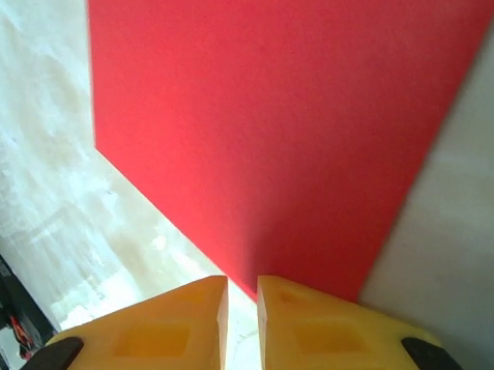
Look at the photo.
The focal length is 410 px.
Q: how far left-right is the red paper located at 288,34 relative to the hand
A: 0.7 centimeters right
